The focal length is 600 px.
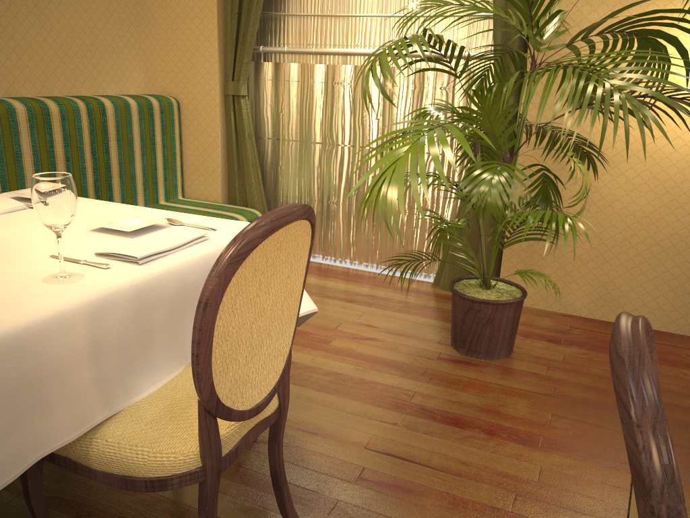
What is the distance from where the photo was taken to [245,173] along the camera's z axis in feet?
12.8

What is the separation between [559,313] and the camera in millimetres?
3263

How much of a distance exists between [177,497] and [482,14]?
2776mm

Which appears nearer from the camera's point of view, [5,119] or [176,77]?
[5,119]

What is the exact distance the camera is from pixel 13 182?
2896 millimetres

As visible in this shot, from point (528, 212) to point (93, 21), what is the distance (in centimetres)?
270

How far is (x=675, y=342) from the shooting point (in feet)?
9.70

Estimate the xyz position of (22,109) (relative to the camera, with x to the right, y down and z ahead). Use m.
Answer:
(-1.56, -0.72, 2.89)

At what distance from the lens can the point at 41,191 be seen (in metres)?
1.21

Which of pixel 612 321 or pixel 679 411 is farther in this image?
pixel 612 321

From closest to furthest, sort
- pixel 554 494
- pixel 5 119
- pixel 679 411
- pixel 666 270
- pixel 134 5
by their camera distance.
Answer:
pixel 554 494
pixel 679 411
pixel 5 119
pixel 666 270
pixel 134 5

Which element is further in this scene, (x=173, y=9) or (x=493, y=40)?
(x=173, y=9)

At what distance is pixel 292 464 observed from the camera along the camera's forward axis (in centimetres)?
193

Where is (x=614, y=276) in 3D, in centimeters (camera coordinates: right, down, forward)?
(141, 9, 312)

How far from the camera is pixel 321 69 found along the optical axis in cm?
368

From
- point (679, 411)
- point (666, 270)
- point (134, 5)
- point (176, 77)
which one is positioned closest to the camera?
point (679, 411)

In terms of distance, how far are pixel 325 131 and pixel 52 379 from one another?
9.40 ft

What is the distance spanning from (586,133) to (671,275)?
83cm

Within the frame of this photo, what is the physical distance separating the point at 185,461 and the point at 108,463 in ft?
0.53

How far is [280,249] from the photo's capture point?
1.23 m

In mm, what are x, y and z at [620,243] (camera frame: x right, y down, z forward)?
(1415, -78, 3065)

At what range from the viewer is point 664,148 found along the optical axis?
2.88 metres

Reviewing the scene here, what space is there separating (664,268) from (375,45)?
6.61ft
